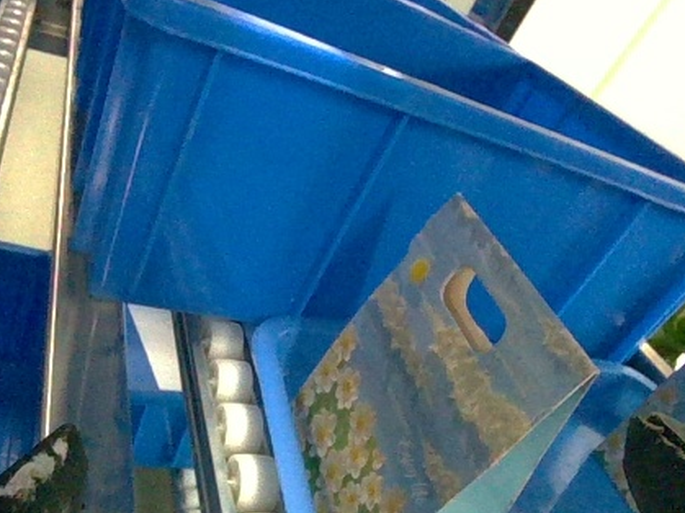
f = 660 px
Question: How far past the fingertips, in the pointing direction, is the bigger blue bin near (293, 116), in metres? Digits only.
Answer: 0.241

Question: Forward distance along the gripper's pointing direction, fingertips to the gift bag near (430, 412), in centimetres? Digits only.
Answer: 13.4

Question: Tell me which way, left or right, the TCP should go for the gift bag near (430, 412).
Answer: right

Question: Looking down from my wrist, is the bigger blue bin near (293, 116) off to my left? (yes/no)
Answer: Yes

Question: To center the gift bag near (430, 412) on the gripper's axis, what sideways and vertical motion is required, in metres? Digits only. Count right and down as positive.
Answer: [0.042, 0.110]

